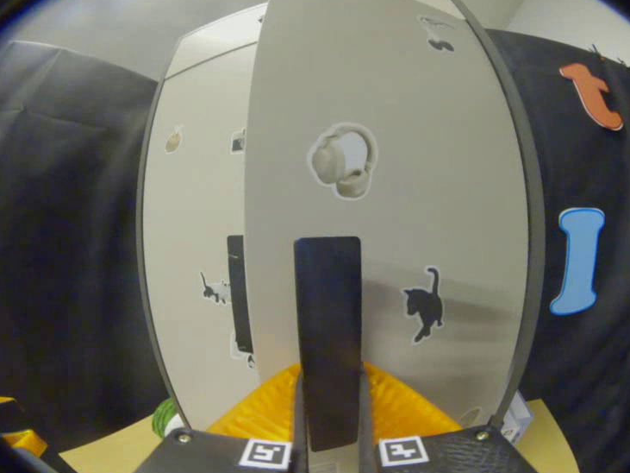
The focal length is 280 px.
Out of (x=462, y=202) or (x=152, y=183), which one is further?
(x=152, y=183)

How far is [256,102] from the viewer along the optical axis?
157 mm

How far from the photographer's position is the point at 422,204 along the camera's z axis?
150mm

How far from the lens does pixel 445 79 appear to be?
0.147m

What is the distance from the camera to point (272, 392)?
0.112m

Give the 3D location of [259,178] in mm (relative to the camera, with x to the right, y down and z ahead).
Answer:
(-32, -38, 154)

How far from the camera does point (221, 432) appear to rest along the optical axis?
0.077m

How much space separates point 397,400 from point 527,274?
123 mm

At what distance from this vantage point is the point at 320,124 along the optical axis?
0.155 m

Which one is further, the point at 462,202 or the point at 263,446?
the point at 462,202

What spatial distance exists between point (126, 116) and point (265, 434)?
54.7cm

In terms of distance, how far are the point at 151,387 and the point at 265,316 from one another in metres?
0.471

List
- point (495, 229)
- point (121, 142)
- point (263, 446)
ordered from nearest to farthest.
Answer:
point (263, 446), point (495, 229), point (121, 142)

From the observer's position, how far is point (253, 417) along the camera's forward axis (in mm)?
90

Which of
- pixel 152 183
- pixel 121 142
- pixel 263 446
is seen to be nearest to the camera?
pixel 263 446

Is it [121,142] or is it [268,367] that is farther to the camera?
[121,142]

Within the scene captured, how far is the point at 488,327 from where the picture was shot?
0.472 ft

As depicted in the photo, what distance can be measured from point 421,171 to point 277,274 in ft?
0.349

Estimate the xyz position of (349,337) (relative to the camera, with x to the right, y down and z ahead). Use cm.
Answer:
(1.7, 5.7, 13.1)

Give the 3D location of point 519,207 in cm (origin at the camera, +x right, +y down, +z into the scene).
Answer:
(12.9, -2.3, 14.0)

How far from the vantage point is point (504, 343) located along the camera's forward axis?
5.55 inches

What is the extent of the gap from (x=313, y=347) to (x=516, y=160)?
0.179 meters

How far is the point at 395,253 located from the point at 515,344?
4.62 inches
